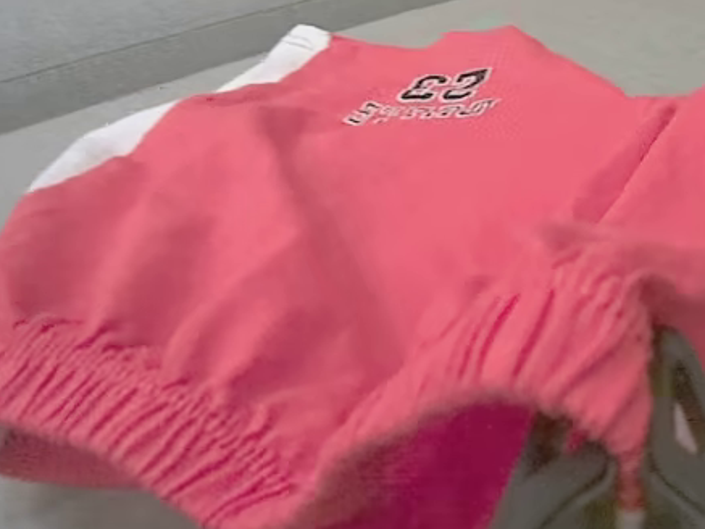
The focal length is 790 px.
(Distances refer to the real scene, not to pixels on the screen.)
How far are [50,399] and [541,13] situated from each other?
1.170 feet

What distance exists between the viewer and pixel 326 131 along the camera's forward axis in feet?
1.034

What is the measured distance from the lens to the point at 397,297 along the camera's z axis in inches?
8.94

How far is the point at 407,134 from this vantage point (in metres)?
0.311

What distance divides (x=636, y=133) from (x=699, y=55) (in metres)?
0.162

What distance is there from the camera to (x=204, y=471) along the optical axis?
179mm

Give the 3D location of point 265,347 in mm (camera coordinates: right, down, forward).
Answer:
(-19, 20, 199)

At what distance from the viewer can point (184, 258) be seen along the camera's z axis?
233 mm

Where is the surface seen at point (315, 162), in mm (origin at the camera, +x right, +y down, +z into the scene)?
(-11, -35, 292)

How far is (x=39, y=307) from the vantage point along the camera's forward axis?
0.226 meters

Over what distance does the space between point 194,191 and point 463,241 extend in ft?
0.259

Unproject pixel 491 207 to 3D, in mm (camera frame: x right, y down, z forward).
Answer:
(44, -19, 261)

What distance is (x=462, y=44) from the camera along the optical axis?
0.370 metres

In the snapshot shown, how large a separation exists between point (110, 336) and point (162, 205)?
5.0 centimetres

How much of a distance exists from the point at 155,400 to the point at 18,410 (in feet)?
0.099

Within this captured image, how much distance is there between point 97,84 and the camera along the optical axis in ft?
1.800

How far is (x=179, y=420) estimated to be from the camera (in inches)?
7.46
